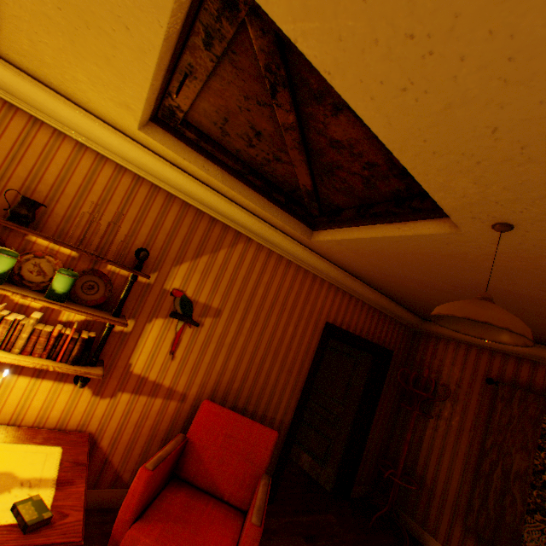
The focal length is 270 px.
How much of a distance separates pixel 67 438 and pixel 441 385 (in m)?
4.66

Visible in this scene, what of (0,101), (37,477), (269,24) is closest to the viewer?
(269,24)

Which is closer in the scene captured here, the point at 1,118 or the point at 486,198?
the point at 486,198

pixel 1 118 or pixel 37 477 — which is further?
pixel 1 118

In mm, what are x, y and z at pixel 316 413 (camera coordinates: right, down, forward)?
(801, 2558, 4977)

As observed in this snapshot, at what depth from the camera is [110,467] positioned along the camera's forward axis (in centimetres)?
257

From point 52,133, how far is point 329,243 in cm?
269

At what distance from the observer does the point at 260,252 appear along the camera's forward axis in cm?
329

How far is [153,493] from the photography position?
213 cm

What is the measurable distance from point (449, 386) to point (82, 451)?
4947 mm

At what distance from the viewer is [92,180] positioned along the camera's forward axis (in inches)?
93.0

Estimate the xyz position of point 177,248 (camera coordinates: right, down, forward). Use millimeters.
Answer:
(-974, -247, 2771)

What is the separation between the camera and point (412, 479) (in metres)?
3.95

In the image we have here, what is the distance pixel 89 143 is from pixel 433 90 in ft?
8.32

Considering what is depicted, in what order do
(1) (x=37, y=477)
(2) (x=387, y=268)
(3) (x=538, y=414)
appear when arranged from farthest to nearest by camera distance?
(3) (x=538, y=414), (2) (x=387, y=268), (1) (x=37, y=477)

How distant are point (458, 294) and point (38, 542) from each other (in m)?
3.91

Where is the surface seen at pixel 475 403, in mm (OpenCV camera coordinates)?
(3038, 1951, 4094)

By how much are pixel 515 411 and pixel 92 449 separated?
5.01 m

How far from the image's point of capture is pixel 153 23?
1219 millimetres

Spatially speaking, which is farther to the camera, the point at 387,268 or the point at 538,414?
the point at 538,414

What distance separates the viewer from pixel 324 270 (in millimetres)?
3779

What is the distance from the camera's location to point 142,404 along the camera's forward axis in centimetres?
269

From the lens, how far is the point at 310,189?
2482mm
